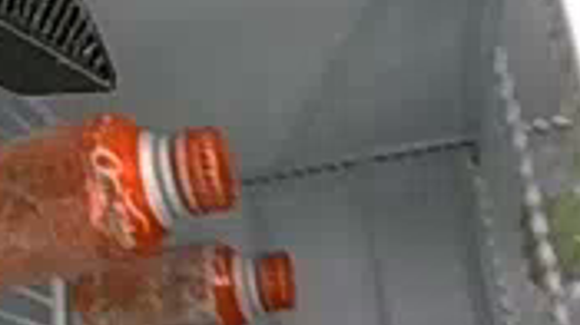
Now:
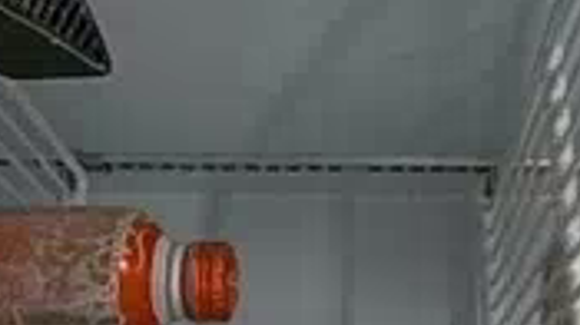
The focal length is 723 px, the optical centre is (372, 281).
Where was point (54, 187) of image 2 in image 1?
hidden
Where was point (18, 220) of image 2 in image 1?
[133, 264]
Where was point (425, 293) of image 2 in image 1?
[439, 251]
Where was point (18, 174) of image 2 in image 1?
hidden
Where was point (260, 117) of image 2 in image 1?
[283, 140]
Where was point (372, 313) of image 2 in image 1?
[400, 274]
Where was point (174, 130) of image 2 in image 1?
hidden
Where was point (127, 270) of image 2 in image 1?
[219, 285]
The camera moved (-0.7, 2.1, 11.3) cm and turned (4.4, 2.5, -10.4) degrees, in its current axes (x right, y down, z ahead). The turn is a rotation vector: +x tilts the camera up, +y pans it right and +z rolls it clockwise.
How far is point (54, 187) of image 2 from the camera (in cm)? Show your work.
Same point in image 1: hidden, so can't triangulate
Depth ≈ 47.8 cm
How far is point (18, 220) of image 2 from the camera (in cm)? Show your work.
Same point in image 1: (133, 264)
Lens distortion: small
Without the rotation = (133, 264) rotated by (-4.4, -2.5, 10.4) degrees = (100, 273)
Disparity in x = 100 - 18 = 82 px
Pixels from centre = 100 - 372 = -272 px
Depth = (focal length · move right - pixels from centre · move ahead) / disparity = (723 · (-0.7) - (-272) · 11.3) / 82 = (-506.1 - (-3073.6)) / 82 = 2567.5 / 82 = 31.3 cm
